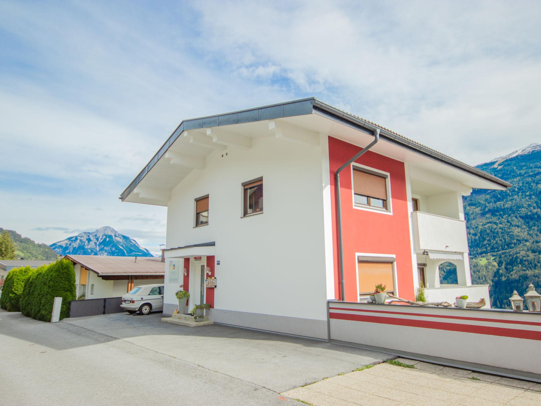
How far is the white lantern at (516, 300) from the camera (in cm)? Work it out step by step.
Endpoints: (515, 290), (515, 311)
Physical size ≈ 37.7 cm
Apparent size = 311 - 290 = 21 px
Focal length ≈ 340 px
Distance = focal length · physical size / apparent size = 340 · 37.7 / 21 = 610.4 cm
